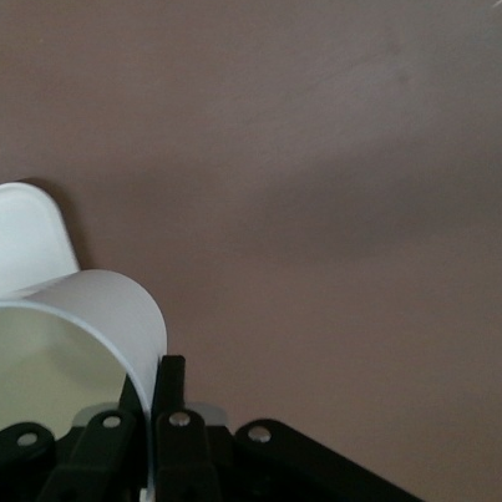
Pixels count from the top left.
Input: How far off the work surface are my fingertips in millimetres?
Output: 195 mm.
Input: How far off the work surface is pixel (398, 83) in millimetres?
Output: 0 mm.
